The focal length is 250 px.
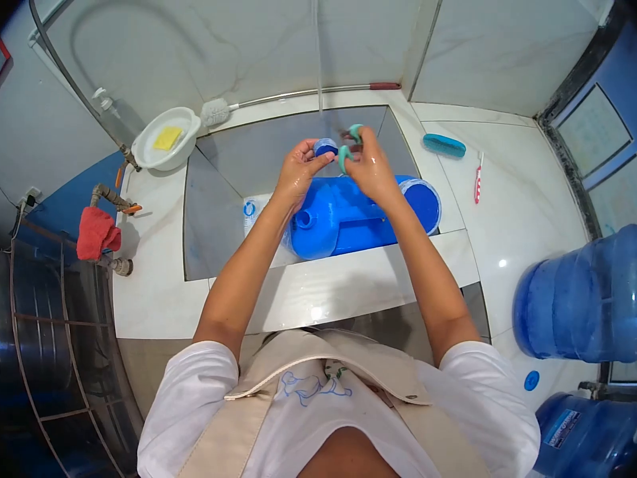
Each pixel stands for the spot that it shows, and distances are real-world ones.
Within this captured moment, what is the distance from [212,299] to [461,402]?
334 millimetres

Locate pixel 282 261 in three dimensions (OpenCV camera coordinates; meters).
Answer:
(-0.129, 0.081, 0.871)

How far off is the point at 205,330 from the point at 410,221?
320 millimetres

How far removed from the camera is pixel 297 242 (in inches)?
18.11

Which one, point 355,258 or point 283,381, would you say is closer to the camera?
point 283,381

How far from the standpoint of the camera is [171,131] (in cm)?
55.2

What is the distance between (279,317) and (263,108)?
56.2 cm

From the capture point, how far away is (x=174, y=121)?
1.798 ft

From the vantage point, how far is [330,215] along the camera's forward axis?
0.435 m

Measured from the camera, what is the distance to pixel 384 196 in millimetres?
326

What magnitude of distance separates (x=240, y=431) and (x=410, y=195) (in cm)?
47.2

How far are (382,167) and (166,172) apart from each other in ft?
1.902

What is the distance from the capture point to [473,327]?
27.9cm

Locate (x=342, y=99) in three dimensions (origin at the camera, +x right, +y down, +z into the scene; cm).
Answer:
(6.6, -39.6, 61.7)

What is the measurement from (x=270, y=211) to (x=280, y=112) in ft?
1.283

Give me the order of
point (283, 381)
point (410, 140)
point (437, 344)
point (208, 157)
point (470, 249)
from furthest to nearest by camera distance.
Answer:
1. point (208, 157)
2. point (410, 140)
3. point (470, 249)
4. point (437, 344)
5. point (283, 381)

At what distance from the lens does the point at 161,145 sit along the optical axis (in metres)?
0.546

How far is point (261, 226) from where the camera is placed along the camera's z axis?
353mm

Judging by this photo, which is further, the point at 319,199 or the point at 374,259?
the point at 374,259

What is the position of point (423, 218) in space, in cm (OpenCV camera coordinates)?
(21.9, -4.3, 47.8)

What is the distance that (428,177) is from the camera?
55.0cm

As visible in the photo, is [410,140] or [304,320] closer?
[304,320]

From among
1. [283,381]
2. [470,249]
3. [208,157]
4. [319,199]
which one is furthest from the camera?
[208,157]
